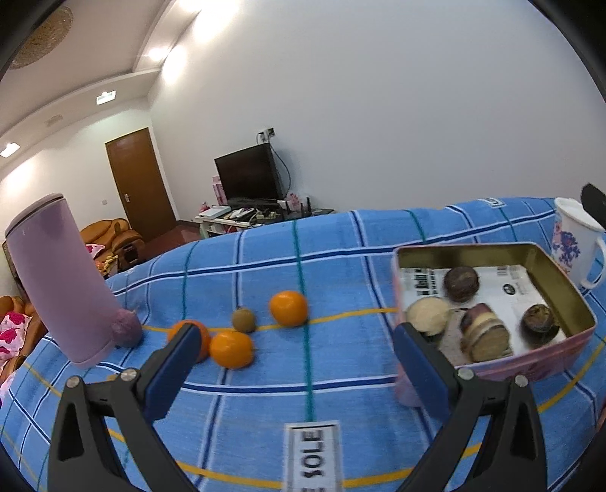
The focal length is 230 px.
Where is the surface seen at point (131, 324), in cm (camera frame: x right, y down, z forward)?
(-20.4, 8.2, 22.6)

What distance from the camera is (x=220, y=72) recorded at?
5.081 ft

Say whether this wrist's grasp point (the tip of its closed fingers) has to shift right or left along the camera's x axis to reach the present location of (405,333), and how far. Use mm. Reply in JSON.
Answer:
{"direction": "right", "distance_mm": 50}

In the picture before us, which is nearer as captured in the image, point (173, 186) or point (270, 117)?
point (270, 117)

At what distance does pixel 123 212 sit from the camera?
3.209 m

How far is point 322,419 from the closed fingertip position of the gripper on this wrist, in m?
0.080

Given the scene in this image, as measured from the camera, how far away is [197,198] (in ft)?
9.791

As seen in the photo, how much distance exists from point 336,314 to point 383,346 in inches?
2.45

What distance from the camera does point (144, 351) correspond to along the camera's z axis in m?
0.223

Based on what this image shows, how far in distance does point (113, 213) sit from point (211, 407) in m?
4.385

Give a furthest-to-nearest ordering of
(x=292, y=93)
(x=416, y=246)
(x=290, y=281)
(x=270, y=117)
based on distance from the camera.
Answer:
(x=270, y=117), (x=292, y=93), (x=290, y=281), (x=416, y=246)

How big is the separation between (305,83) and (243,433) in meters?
1.634

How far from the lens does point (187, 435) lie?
129 mm

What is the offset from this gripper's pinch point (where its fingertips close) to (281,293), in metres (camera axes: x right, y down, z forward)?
(-0.015, 0.000, 0.101)

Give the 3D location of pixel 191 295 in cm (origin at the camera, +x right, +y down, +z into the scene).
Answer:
(-13.6, 4.7, 27.6)

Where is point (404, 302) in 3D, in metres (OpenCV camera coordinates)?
(0.110, 0.044, 0.214)

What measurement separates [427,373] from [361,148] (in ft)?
4.464

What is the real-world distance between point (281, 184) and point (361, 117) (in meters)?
0.838

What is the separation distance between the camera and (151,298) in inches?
11.36

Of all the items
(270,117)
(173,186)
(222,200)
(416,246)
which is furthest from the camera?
(173,186)

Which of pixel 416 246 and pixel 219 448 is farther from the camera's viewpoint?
pixel 416 246

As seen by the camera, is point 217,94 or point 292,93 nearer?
point 292,93

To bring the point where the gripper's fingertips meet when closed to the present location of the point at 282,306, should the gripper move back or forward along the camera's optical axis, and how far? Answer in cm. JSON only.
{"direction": "forward", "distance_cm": 9.1}

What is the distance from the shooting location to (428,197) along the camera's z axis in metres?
1.073

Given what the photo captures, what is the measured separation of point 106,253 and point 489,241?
11.728 ft

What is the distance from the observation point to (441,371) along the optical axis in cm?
6.5

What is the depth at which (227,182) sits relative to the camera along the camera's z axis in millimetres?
2032
